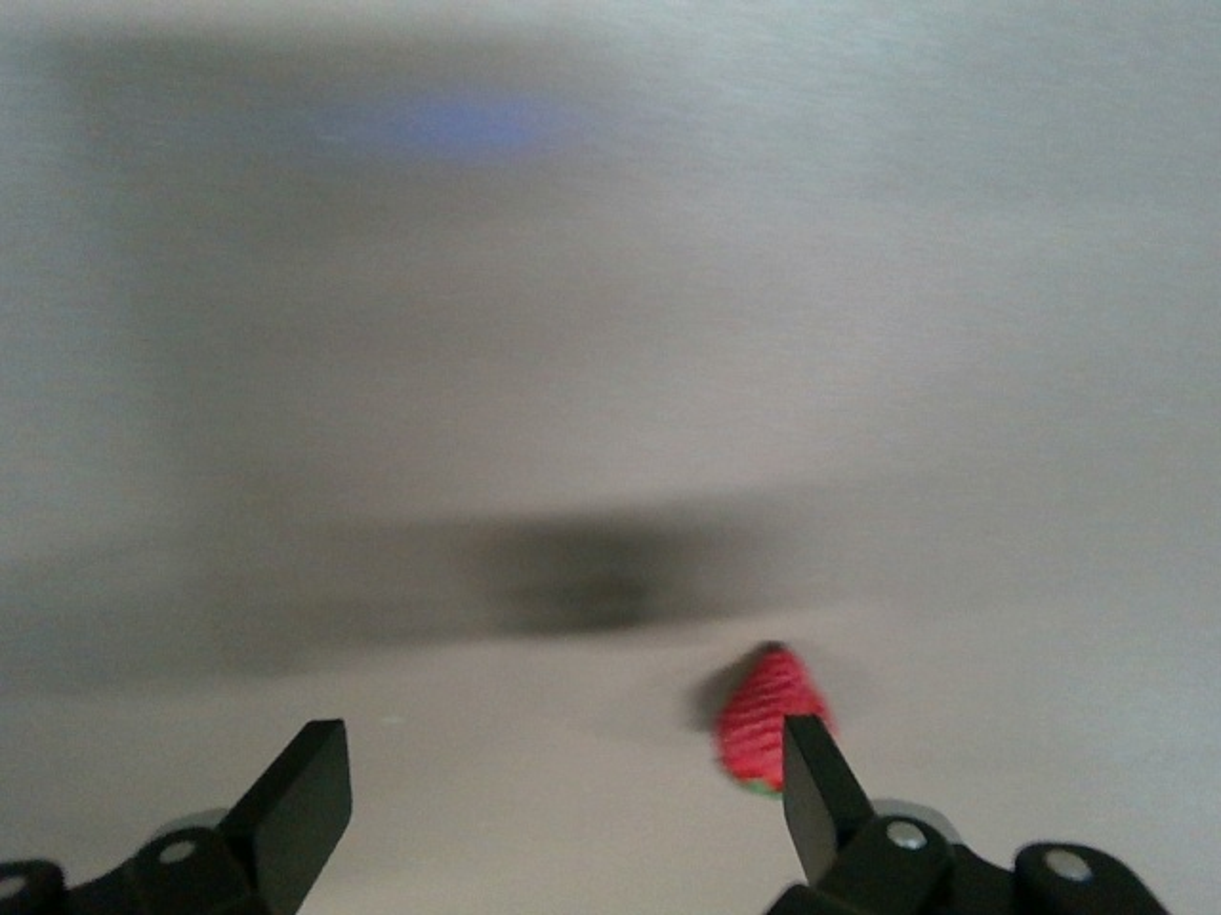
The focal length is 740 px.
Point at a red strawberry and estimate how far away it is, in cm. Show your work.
Position in the image: (777, 687)
Edges: (727, 769), (807, 677)
Size in pixels = √((807 − 727)² + (769 − 677)²) = 122 px
Real size ≈ 3.3 cm
Distance = focal length × real size / size in pixels = 740 × 3.3 / 122 = 20.0 cm
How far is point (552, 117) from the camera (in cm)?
13.4
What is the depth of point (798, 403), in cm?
16.9
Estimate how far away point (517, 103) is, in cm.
13.3
